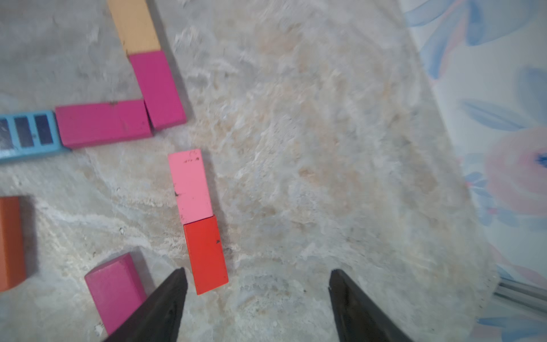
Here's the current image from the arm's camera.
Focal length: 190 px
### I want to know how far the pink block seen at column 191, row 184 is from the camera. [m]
0.180

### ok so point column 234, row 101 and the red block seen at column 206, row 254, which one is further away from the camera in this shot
point column 234, row 101

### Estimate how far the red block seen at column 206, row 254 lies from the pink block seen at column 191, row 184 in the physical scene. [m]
0.063

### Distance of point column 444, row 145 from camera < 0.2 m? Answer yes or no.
no

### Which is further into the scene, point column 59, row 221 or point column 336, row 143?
point column 336, row 143

